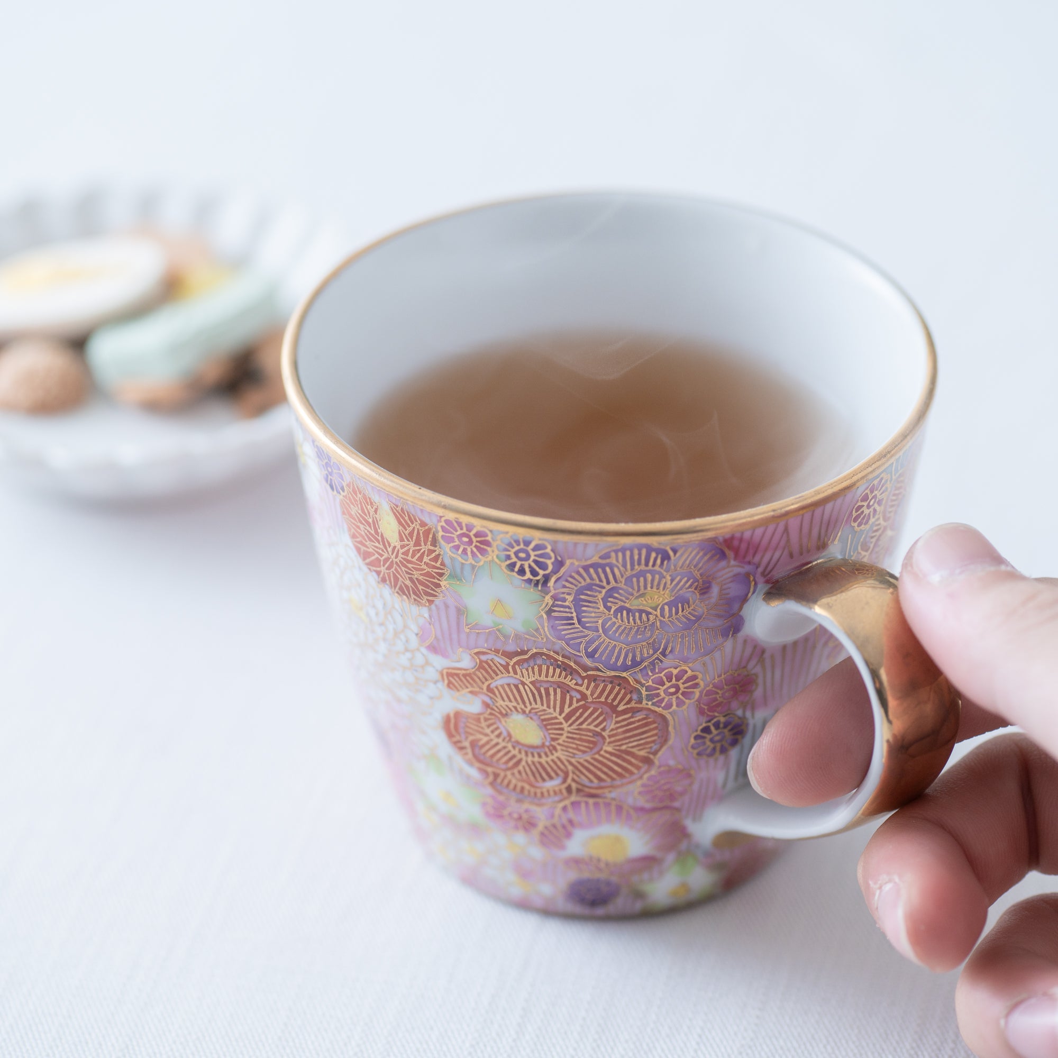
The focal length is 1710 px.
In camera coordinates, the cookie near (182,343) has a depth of 35.6 cm.
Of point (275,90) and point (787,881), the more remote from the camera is point (275,90).
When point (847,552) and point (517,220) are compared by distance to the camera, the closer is point (847,552).
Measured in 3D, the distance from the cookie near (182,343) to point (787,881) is 17.4 cm.
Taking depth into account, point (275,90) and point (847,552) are 32.5 cm apart.
